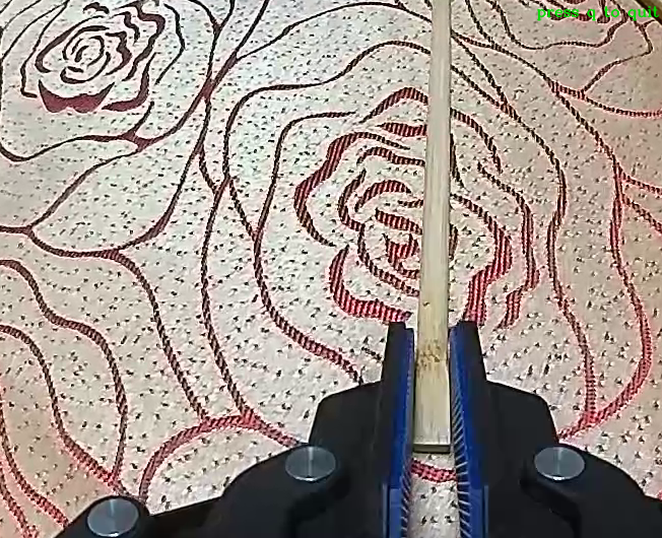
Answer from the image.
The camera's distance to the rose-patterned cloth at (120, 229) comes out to 16.5 centimetres.
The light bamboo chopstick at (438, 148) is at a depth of 16.8 centimetres.
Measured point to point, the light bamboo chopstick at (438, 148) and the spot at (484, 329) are 5.7 centimetres apart.
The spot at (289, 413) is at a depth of 13.0 centimetres.
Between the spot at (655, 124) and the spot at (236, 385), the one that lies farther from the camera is the spot at (655, 124).
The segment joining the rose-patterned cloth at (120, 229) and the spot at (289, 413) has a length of 7.2 centimetres.
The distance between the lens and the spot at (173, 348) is 14.2 centimetres.
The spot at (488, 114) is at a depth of 17.4 centimetres.
